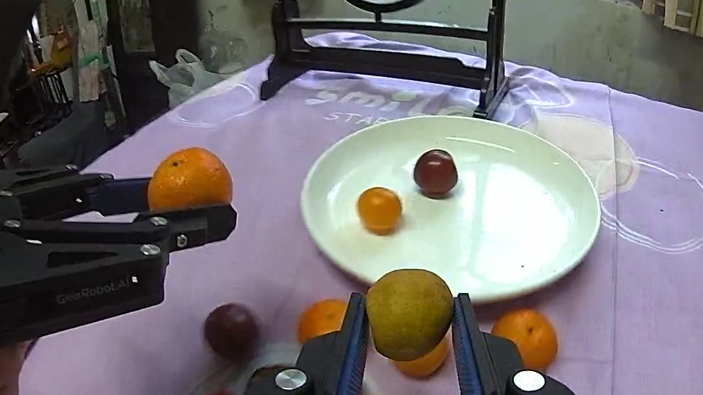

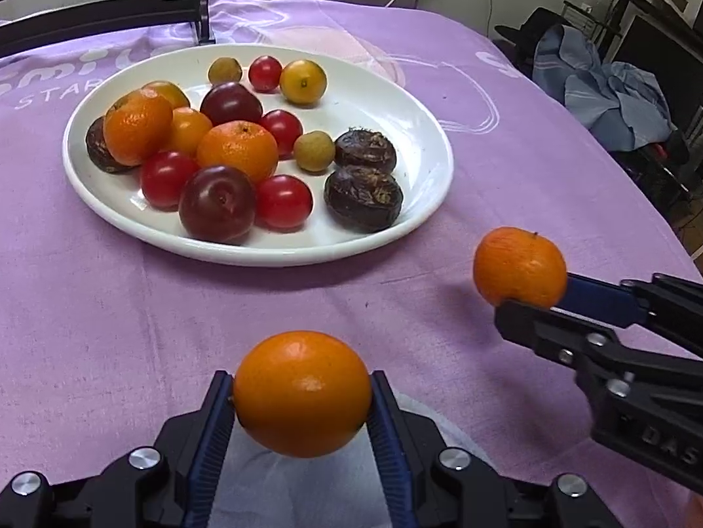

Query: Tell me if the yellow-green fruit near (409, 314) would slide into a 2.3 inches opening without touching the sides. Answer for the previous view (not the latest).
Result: yes
